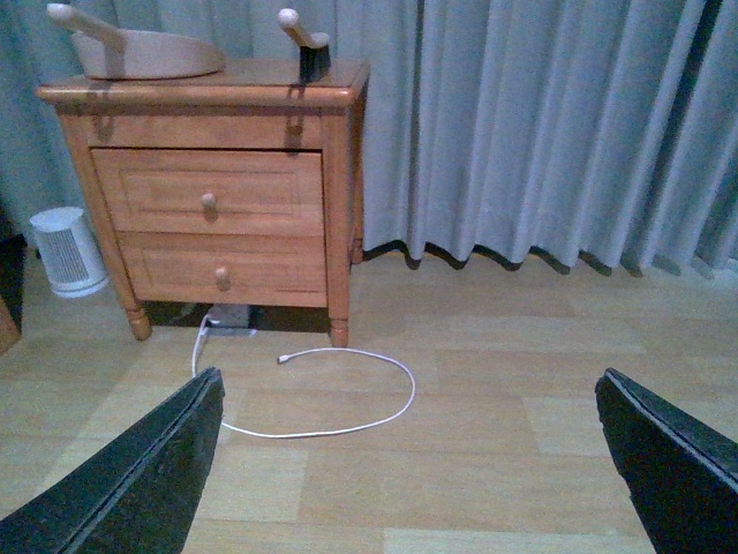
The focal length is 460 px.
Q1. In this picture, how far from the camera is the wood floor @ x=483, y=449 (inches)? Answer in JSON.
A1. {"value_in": 29.2}

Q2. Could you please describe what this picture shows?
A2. A chest of drawers with two handled objects on top stands in front of long blue-grey curtains, with a white cable lying on the floor and dark gripper fingers at the lower edges.

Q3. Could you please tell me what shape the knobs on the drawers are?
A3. The knobs are round.

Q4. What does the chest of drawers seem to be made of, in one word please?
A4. Wood

